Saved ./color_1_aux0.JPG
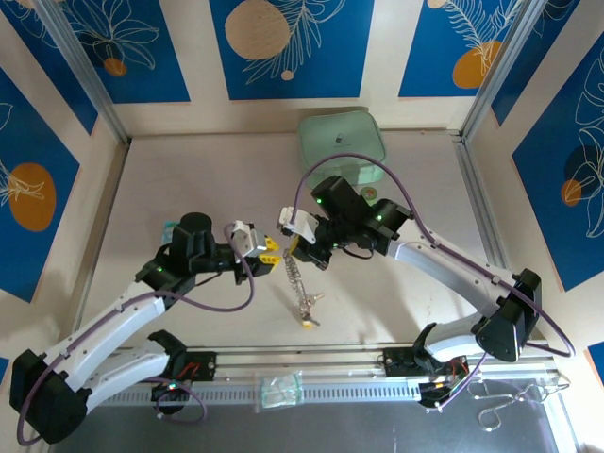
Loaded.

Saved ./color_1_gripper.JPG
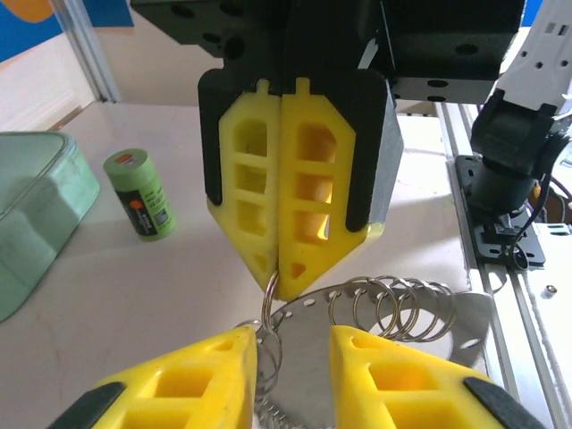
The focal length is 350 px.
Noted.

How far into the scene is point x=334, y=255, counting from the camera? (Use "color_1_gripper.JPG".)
Depth: 3.8 inches.
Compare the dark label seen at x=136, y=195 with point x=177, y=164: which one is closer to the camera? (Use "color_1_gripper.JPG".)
The dark label seen at x=136, y=195, I think.
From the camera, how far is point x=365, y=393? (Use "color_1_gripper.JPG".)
The depth is 2.4 inches.
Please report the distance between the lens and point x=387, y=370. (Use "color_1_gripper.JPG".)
The camera is 2.8 inches from point x=387, y=370.
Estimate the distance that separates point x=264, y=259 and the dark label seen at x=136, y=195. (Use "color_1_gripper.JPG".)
About 12.9 inches.
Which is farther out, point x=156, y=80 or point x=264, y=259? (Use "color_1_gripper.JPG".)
My answer is point x=156, y=80.
